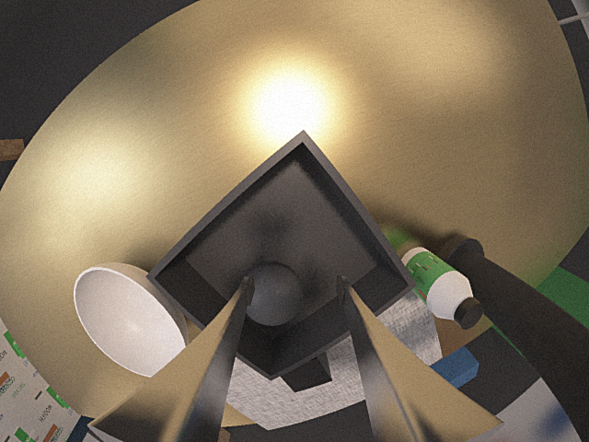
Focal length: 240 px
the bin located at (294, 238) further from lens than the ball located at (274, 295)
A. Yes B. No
A.
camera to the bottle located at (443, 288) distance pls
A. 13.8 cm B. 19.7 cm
B.
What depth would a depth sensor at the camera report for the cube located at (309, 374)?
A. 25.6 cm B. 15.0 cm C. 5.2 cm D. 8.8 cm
A.
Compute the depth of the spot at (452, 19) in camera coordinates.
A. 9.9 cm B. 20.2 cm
B.
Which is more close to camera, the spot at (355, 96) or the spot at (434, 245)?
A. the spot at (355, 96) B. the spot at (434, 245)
A.
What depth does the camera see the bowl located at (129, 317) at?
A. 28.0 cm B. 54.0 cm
A.
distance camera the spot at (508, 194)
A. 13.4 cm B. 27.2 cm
B.
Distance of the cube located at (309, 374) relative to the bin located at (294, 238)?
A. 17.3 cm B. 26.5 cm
A.
